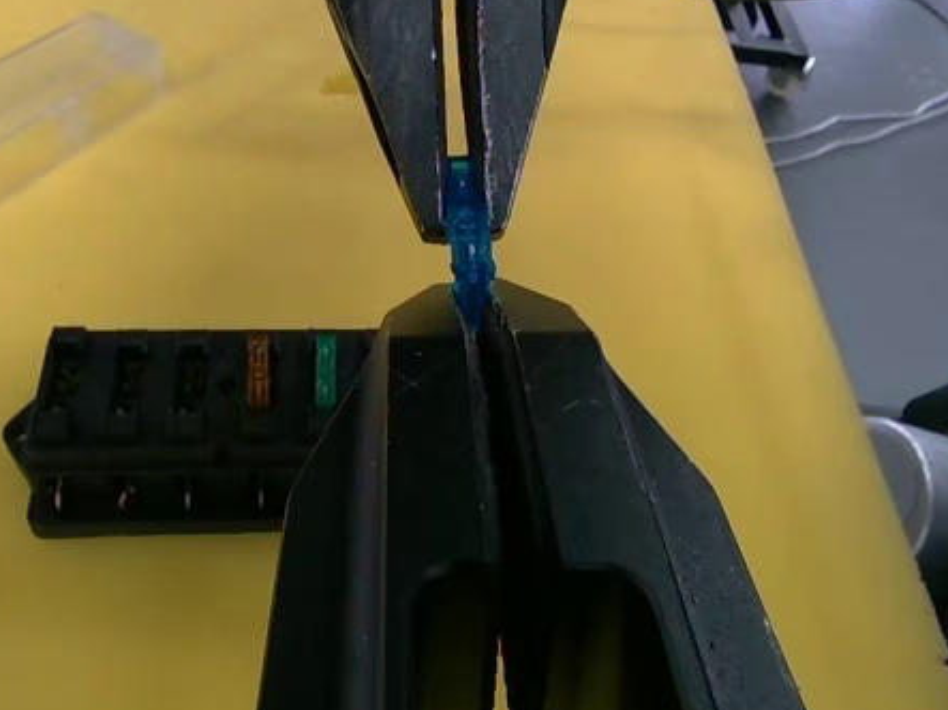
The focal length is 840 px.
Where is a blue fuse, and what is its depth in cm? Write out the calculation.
Location: (461, 219)
Edges: (459, 156), (479, 326)
Size in the image = √((479 − 459)² + (326 − 156)²) = 171 px
Physical size ≈ 1.8 cm
Depth = focal length × physical size / size in the image = 840 × 1.8 / 171 = 8.8 cm
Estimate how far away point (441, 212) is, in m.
0.09
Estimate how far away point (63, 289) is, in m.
0.25
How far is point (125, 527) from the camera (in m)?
0.20
